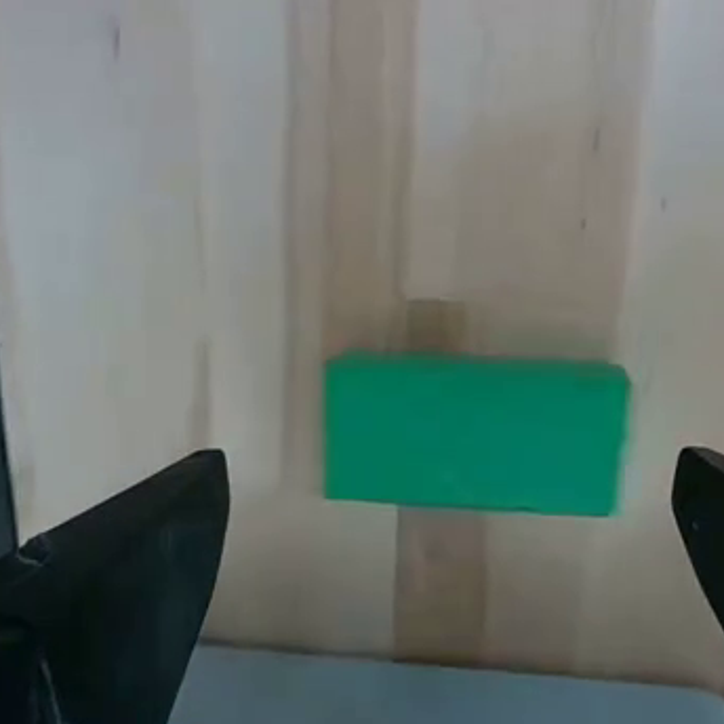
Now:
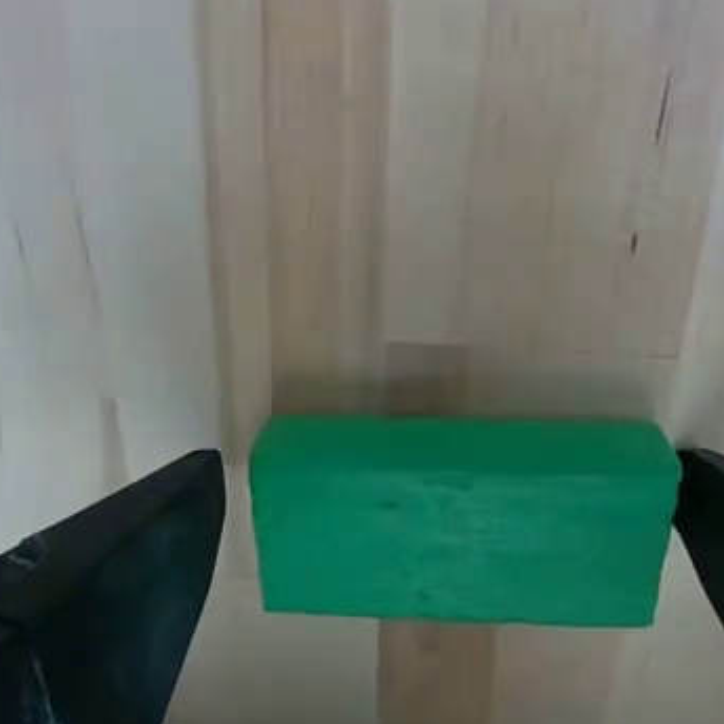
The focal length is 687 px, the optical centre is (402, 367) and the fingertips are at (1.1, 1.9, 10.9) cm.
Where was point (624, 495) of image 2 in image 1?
[592, 417]
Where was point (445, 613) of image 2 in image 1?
[462, 502]
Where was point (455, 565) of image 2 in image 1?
[470, 465]
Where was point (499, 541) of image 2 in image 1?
[502, 448]
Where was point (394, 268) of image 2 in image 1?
[417, 243]
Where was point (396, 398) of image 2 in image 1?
[414, 340]
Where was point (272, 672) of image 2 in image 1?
[311, 570]
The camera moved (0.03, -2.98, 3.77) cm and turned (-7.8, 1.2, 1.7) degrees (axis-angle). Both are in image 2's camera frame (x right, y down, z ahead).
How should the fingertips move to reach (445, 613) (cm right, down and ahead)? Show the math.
Same point in image 1: (462, 502)
Lens distortion: small
With the camera's turn undone = (462, 502) rotated by (7.8, -1.2, -1.7) degrees = (449, 405)
Disparity in y = 405 − 613 = -208 px
Pixels from centre = 405 − 367 = 38 px
Depth = (focal length × move down − pixels from centre × move ahead) ÷ disparity = (687 × (-2.98) − 38 × 3.77) ÷ (-208) = (-2047.26 − 143.26) ÷ (-208) = -2190.52 ÷ (-208) = 10.5 cm
Right of the camera = (x − centre x) × depth ÷ focal length = (445 − 402) × 10.5 ÷ 687 = 0.7 cm
Down from the camera = (y − centre y) × depth ÷ focal length = (613 − 367) × 10.5 ÷ 687 = 3.8 cm
Offset = (right, down, depth) − fingertips = (0.7, 3.8, 10.5) − (1.1, 1.9, 10.9) = (-0.4, 1.9, -0.4) cm
Between the fingers? maybe
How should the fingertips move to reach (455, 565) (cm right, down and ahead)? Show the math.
Same point in image 1: (470, 465)
Lens distortion: small
With the camera's turn undone = (470, 465) rotated by (7.8, -1.2, -1.7) degrees = (456, 369)
Disparity in y = 369 − 565 = -196 px
Pixels from centre = 369 − 367 = 2 px
Depth = (focal length × move down − pixels from centre × move ahead) ÷ disparity = (687 × (-2.98) − 2 × 3.77) ÷ (-196) = (-2047.26 − 7.54) ÷ (-196) = -2054.8 ÷ (-196) = 10.5 cm
Right of the camera = (x − centre x) × depth ÷ focal length = (455 − 402) × 10.5 ÷ 687 = 0.8 cm
Down from the camera = (y − centre y) × depth ÷ focal length = (565 − 367) × 10.5 ÷ 687 = 3.0 cm
Offset = (right, down, depth) − fingertips = (0.8, 3.0, 10.5) − (1.1, 1.9, 10.9) = (-0.3, 1.1, -0.4) cm
Between the fingers? yes
